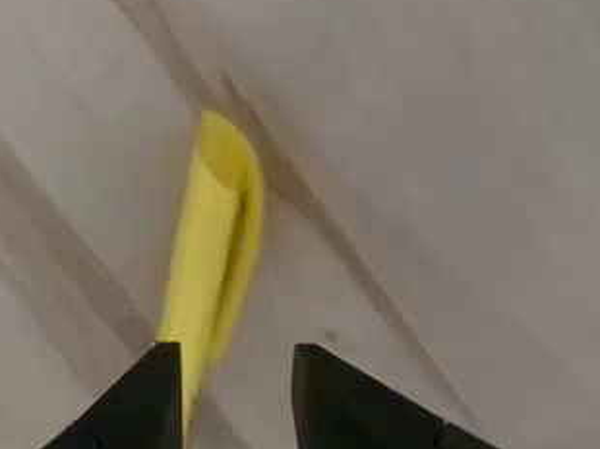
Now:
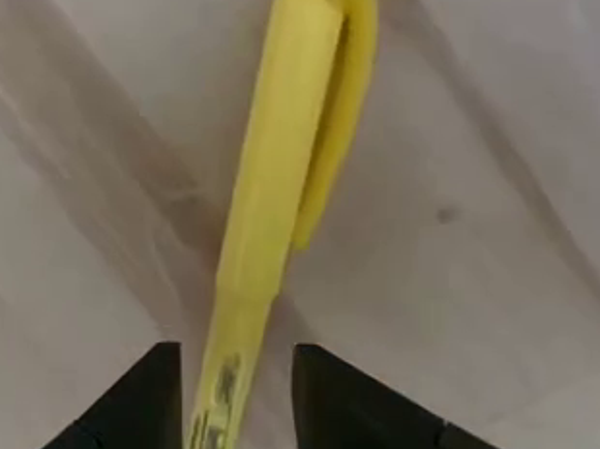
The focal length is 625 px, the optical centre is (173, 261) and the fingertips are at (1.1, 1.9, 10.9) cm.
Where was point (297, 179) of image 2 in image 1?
[208, 306]
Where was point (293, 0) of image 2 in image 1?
[200, 185]
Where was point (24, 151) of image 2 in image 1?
[3, 278]
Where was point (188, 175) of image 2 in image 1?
[130, 301]
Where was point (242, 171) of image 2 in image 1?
[169, 300]
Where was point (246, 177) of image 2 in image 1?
[170, 310]
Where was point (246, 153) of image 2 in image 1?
[170, 293]
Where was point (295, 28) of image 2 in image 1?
[203, 207]
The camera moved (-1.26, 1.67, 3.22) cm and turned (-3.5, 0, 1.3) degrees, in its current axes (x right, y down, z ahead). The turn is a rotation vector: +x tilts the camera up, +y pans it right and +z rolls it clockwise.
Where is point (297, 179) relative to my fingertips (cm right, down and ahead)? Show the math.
Same point in image 1: (208, 306)
Lens distortion: small
Corrected for the turn = (208, 306) rotated by (3.5, 0, -1.3) degrees = (208, 267)
Shift in x = 208 - 297 = -89 px
Pixels from centre = 208 - 173 = 35 px
Depth = (focal length · move right - pixels from centre · move ahead) / shift = (625 · (-1.26) - 35 · 3.22) / (-89) = (-787.5 - 112.7) / (-89) = -900.2 / (-89) = 10.1 cm
Right of the camera = (x - centre x) · depth / focal length = (297 - 173) · 10.1 / 625 = 2.0 cm
Down from the camera = (y - centre y) · depth / focal length = (179 - 261) · 10.1 / 625 = -1.3 cm
Offset = (right, down, depth) - fingertips = (2.0, -1.3, 10.1) - (1.1, 1.9, 10.9) = (0.9, -3.2, -0.8) cm
Is that point where the fingertips would close? no
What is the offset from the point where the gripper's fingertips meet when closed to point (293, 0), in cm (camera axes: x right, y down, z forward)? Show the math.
Same point in image 1: (200, 185)
Lens distortion: small
Corrected for the turn = (200, 185) rotated by (3.5, 0, -1.3) degrees = (198, 145)
Shift in y = 145 - 0 = 145 px
Pixels from centre = 145 - 261 = -116 px
Depth = (focal length · move down - pixels from centre · move ahead) / shift = (625 · 1.67 - (-116) · 3.22) / 145 = (1043.75 - (-373.52)) / 145 = 1417.27 / 145 = 9.8 cm
Right of the camera = (x - centre x) · depth / focal length = (293 - 173) · 9.8 / 625 = 1.9 cm
Down from the camera = (y - centre y) · depth / focal length = (0 - 261) · 9.8 / 625 = -4.1 cm
Offset = (right, down, depth) - fingertips = (1.9, -4.1, 9.8) - (1.1, 1.9, 10.9) = (0.8, -6.0, -1.1) cm
Is that point where the fingertips would close? no
